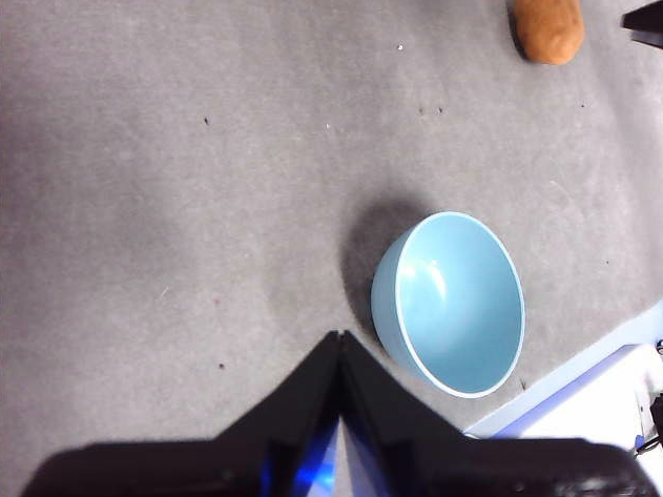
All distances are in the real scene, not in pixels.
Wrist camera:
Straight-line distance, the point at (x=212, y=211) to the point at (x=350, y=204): 0.103 m.
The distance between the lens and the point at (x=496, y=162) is 0.446 m.
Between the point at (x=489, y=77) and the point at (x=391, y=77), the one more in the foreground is the point at (x=391, y=77).
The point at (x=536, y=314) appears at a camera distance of 0.436 m.
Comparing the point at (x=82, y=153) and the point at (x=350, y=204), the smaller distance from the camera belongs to the point at (x=82, y=153).
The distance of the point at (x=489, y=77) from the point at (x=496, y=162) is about 0.087 m.
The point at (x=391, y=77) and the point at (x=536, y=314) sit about 0.248 m from each other.
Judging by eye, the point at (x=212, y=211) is 0.285 m from the camera.
